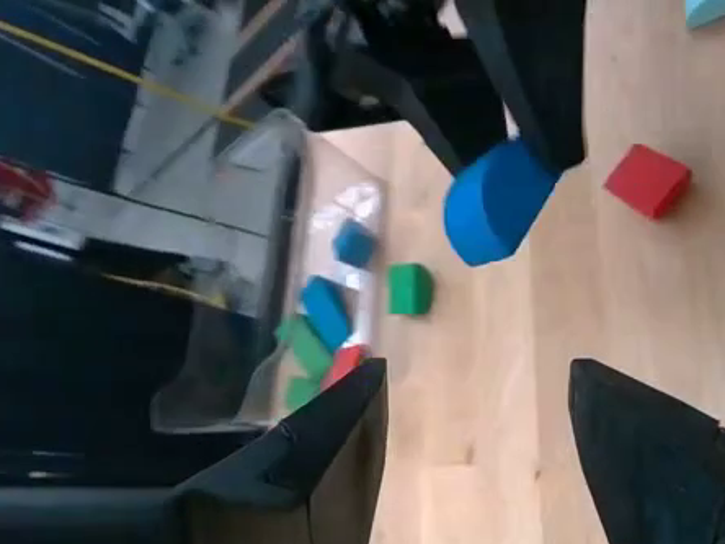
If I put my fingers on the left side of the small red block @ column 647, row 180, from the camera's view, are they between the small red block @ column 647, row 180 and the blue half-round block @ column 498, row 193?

yes

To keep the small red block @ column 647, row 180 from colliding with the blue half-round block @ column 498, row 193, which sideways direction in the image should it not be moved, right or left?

left

